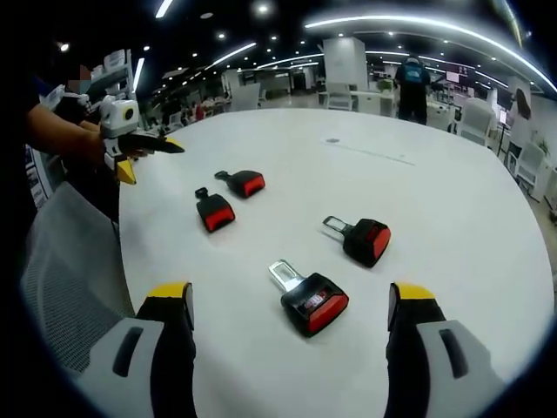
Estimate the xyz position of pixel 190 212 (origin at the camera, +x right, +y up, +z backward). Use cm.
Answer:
(-18.8, -1.4, -33.7)

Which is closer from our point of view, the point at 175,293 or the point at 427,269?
the point at 175,293

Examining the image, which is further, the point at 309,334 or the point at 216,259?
the point at 216,259

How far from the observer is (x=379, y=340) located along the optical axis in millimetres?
125

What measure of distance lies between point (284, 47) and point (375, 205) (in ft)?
22.507

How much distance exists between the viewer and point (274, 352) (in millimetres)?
133

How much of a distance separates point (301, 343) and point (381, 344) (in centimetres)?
8.0

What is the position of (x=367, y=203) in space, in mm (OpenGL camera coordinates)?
(150, 4, -303)

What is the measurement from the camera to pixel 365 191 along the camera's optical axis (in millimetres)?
336

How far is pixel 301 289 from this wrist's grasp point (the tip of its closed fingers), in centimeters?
4.2

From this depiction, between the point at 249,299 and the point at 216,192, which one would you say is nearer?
the point at 249,299

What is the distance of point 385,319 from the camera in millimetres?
142

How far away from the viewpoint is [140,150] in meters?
0.279

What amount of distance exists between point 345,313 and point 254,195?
27.2 cm

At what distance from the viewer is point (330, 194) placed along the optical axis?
1.105ft

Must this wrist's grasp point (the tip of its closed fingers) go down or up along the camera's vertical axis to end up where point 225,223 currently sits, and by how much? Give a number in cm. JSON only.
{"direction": "up", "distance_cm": 3.3}

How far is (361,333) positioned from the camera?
13.7 cm

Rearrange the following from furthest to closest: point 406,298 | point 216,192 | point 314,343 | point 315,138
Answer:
point 315,138, point 216,192, point 314,343, point 406,298

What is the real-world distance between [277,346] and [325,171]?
0.365 meters

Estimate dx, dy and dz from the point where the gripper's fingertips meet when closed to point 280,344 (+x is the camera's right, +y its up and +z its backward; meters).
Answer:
(-0.007, -0.072, -0.014)

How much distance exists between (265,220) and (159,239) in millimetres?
203

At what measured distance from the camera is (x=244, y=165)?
0.499m

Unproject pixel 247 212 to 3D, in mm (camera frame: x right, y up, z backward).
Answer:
(-62, -12, -317)

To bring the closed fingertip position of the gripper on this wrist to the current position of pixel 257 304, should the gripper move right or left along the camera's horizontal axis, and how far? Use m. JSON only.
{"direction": "left", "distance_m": 0.033}

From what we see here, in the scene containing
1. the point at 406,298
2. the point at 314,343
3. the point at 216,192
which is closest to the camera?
the point at 406,298

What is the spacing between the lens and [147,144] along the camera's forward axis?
27.4 centimetres

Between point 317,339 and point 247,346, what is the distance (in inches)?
2.69
